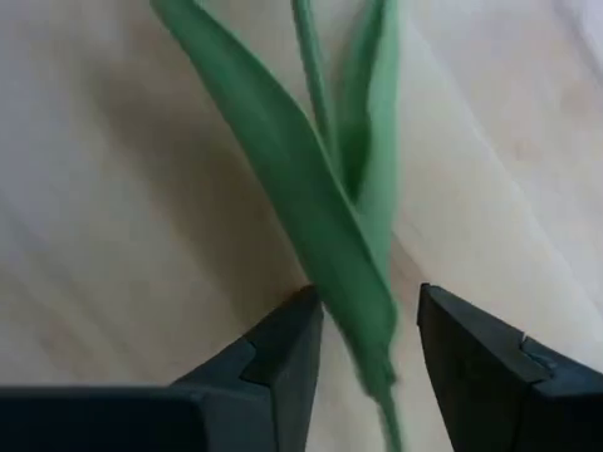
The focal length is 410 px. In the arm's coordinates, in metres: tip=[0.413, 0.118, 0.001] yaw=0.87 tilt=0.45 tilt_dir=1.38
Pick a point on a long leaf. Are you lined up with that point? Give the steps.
Long leaf: at (356, 283)
Going straight down, the gripper lands at: (362, 294)
Offset right in the picture ≈ -0.002 m
Offset up in the picture ≈ 0.004 m
Picture right, in the arm's axes = (cos(yaw), sin(yaw)) = (cos(0.87), sin(0.87)) = (0.645, 0.764)
Picture up, in the arm's axes = (-sin(yaw), cos(yaw)) = (-0.764, 0.645)
Move = offset right × picture right + offset up × picture up = -0.002 × (0.645, 0.764) + 0.004 × (-0.764, 0.645) = (-0.004, 0.001) m
New position = tip + move = (0.413, 0.118) + (-0.004, 0.001) = (0.409, 0.119) m
Length of the move = √((-0.004)² + 0.001²) = 0.004 m
Lined up (within 0.02 m)? 0.004 < 0.02, so yes
